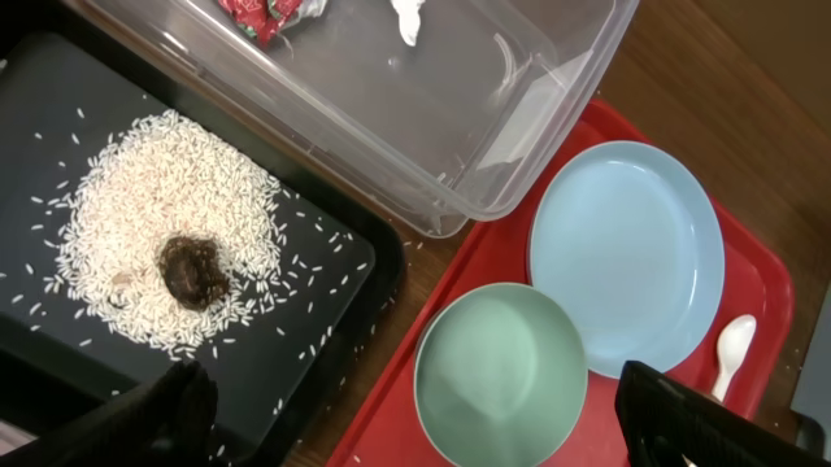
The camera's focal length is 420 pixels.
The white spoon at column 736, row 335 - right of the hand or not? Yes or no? Yes
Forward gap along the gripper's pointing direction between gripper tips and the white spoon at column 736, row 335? 219 mm
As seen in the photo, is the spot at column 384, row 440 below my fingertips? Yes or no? Yes
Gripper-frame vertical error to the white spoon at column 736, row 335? Down 167 mm
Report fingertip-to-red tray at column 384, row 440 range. 219 mm
